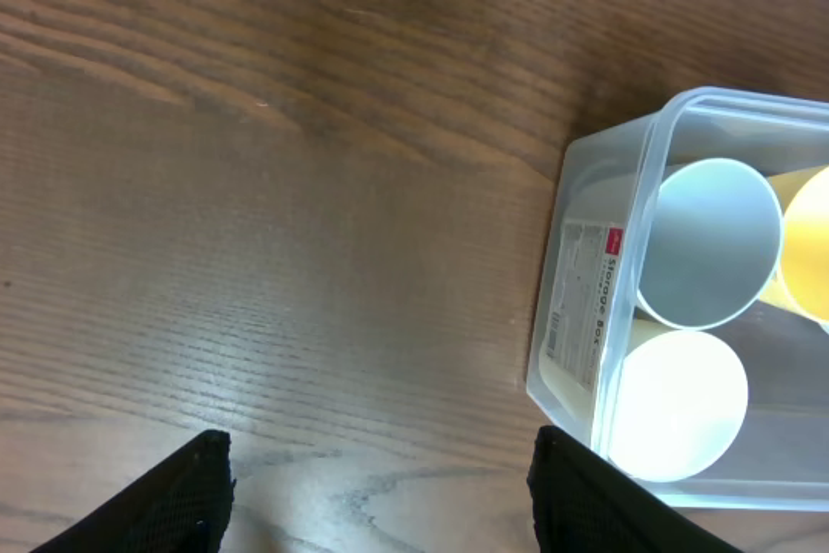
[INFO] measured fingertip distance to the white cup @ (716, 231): 23.4 centimetres
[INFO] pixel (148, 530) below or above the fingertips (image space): below
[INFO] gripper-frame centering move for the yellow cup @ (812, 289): right 21.3 centimetres, down 3.8 centimetres
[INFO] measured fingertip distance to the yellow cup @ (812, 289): 25.8 centimetres
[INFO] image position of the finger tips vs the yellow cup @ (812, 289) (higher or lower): lower
